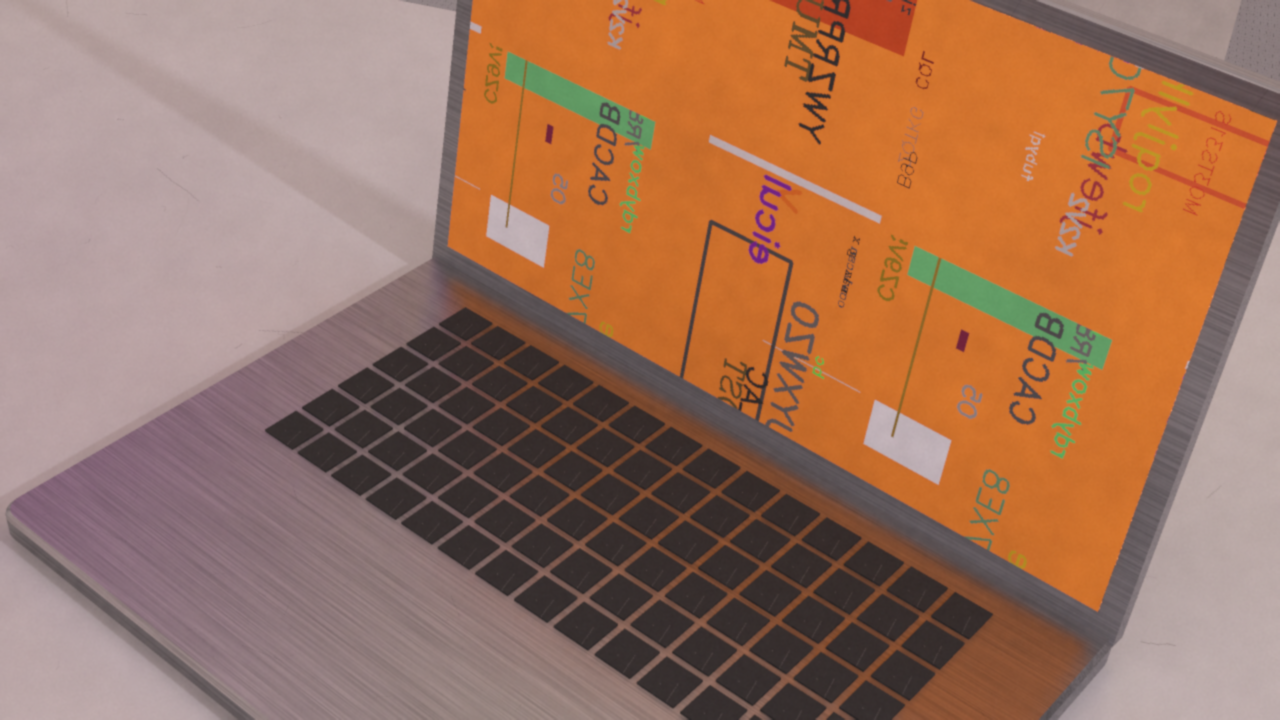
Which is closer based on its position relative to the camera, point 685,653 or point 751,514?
point 685,653

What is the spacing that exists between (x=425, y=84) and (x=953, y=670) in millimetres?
463

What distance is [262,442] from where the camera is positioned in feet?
2.263

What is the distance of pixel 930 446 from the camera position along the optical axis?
652 mm

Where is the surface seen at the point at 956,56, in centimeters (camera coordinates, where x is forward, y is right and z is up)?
(59.2, 10.5, 10.1)

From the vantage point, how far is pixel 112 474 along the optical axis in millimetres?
671

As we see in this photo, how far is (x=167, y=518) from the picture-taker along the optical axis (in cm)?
65.4

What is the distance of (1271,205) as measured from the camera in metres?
0.540

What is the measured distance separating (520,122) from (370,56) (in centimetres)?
25.2

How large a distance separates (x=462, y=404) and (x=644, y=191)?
0.112 m

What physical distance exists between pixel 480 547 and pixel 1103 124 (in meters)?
0.264

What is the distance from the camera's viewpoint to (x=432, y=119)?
2.977ft

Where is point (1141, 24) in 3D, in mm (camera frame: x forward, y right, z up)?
(1858, 523, 350)

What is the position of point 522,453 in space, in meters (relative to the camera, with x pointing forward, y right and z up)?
(0.691, -0.046, -0.036)

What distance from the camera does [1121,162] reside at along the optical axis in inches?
22.30

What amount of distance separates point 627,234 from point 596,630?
172 mm

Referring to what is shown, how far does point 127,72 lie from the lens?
0.929 m

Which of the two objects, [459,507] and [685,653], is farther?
[459,507]

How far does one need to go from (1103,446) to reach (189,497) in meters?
0.331

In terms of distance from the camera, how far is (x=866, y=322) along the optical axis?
2.139 ft
